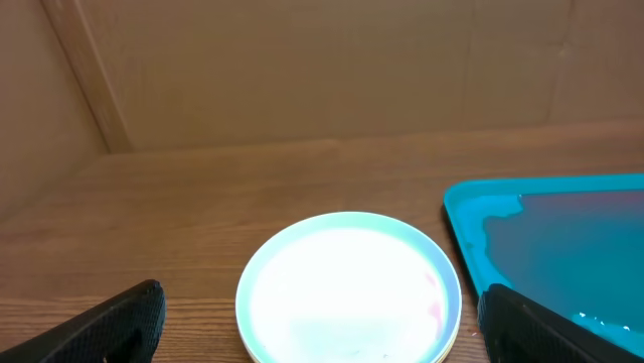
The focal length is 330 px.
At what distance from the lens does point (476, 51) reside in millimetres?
534

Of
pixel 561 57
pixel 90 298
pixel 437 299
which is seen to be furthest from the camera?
pixel 561 57

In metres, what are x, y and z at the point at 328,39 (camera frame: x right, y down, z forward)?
(0.008, -0.240, 0.550)

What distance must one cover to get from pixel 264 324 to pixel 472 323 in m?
0.169

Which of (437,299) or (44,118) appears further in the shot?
(44,118)

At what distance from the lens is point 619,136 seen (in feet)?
1.636

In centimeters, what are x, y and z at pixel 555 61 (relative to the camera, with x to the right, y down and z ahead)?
(37.9, -19.8, 52.8)

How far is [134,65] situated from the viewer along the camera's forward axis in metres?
0.606

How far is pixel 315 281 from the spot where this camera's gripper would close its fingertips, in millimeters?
219

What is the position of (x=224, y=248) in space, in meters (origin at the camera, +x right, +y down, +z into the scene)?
(-0.115, 0.076, 0.378)

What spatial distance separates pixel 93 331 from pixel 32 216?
586mm

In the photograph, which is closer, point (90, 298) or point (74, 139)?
point (90, 298)

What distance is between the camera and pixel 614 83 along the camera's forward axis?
1.753ft

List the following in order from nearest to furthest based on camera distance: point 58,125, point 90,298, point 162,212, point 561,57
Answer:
point 90,298, point 162,212, point 561,57, point 58,125

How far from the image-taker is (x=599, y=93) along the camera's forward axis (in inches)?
21.43

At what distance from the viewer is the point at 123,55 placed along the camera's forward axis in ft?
1.969

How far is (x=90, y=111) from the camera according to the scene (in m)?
0.676

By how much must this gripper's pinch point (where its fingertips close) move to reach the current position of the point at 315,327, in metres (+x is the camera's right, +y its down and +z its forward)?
(-0.006, 0.083, 0.169)

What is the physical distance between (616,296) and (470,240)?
0.391 ft

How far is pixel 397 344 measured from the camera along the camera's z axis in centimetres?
24.4

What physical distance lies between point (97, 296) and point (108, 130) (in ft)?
1.536

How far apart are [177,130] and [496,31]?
0.606 metres

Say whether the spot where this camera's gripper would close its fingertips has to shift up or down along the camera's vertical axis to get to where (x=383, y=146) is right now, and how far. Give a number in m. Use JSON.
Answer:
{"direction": "up", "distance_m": 0.096}

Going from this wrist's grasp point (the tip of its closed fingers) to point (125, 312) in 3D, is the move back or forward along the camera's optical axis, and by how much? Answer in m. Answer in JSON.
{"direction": "back", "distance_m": 0.018}

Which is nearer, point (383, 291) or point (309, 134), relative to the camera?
point (383, 291)

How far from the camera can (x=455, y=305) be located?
0.827 ft

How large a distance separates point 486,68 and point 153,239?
0.570 meters
